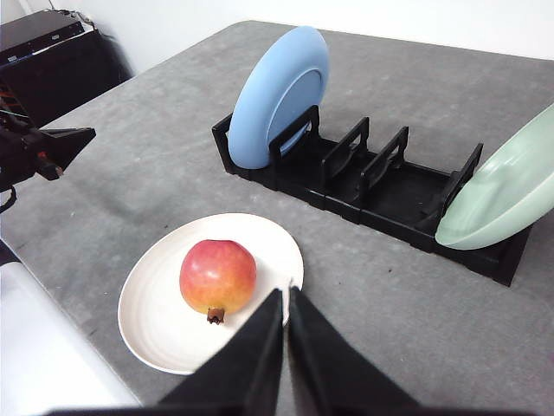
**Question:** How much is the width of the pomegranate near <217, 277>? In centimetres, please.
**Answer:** 7.9

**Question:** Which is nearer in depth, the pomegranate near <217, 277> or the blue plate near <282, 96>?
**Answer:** pomegranate

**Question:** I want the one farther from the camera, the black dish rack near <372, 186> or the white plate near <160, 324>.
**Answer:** black dish rack

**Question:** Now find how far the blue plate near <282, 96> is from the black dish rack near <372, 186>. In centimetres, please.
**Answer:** 15.6

